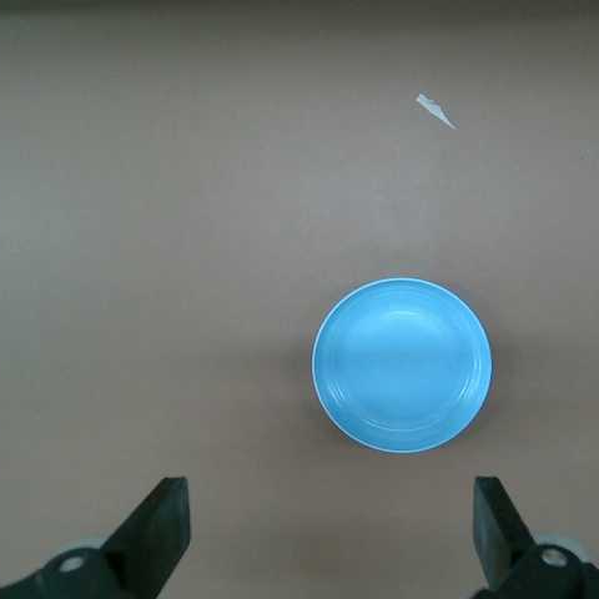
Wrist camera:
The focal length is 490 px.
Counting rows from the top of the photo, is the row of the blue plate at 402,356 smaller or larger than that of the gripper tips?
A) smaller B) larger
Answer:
A
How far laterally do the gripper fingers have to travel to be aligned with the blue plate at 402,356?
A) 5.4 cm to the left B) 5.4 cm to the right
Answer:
B
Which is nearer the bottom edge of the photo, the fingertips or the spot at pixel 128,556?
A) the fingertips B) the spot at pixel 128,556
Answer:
B
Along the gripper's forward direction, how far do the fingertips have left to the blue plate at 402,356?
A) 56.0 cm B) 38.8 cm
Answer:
B
